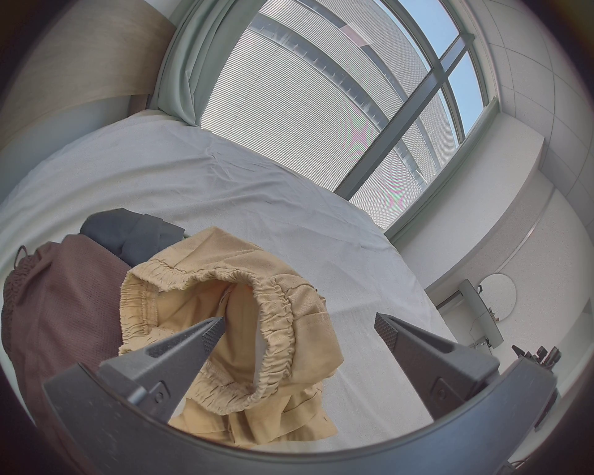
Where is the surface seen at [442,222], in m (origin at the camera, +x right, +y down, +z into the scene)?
(1.753, -0.188, 1.511)

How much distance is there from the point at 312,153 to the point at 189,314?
127.7 centimetres

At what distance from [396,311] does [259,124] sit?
1.22 metres

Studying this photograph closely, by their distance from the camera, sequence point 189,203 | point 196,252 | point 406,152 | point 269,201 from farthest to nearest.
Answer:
point 406,152
point 269,201
point 189,203
point 196,252

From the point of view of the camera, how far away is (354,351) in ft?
0.91

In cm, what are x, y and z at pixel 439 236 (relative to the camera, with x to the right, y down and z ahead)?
(170.6, -2.0, 152.1)

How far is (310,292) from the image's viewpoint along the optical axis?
135 mm

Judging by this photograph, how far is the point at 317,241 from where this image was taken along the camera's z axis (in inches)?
20.27

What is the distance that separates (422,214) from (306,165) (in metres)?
1.62

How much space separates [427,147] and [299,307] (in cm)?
203.5

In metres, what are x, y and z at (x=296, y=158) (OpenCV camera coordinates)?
(0.000, -0.603, 1.147)

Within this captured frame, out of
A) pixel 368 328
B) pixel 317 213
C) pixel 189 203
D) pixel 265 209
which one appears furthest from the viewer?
pixel 317 213

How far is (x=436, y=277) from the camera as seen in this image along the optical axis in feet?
4.82

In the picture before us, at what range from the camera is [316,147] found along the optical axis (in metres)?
1.13

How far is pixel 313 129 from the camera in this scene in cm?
101.8

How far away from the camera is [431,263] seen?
155.4 cm

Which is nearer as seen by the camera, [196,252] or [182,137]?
[196,252]

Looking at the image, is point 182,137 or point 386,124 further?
point 386,124

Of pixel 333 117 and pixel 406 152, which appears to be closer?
pixel 333 117

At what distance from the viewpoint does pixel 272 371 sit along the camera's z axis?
0.08m

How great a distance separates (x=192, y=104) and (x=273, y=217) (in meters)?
0.80

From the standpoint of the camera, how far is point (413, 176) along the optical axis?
1.47 meters

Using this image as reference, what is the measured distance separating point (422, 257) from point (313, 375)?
218.8cm
